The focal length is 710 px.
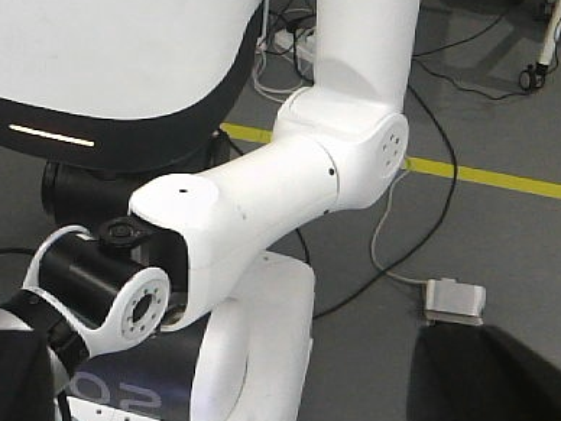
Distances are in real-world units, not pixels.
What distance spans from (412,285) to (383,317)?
126mm

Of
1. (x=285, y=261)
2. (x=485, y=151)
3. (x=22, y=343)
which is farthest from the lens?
(x=485, y=151)

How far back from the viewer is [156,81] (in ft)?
1.83

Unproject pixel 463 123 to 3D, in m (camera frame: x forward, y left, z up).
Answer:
(2.167, -0.541, 0.259)

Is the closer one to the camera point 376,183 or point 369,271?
point 376,183

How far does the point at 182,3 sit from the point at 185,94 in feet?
0.27

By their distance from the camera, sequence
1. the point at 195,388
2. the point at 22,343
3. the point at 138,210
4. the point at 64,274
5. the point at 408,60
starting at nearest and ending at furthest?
the point at 22,343 < the point at 64,274 < the point at 138,210 < the point at 408,60 < the point at 195,388

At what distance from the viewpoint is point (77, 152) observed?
60.5 centimetres

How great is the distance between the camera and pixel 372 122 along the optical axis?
587 mm

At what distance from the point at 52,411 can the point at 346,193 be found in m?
0.47

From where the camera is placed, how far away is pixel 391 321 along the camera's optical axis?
1584mm

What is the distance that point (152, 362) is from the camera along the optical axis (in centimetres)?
94.4

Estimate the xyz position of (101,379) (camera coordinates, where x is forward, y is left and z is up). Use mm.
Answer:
(964, 242, -229)

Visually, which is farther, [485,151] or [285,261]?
[485,151]

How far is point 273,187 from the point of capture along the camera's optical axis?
1.737 feet

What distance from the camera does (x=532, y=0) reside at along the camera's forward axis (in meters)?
2.79

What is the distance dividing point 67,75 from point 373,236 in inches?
51.23

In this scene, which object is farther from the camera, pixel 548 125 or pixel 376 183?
pixel 548 125

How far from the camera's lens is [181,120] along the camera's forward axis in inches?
23.40

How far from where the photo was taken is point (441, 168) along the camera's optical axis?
1999 millimetres

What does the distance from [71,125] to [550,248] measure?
148.8 centimetres

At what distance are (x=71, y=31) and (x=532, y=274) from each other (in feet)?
4.77

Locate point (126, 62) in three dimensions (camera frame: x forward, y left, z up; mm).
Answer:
(543, 119, 114)
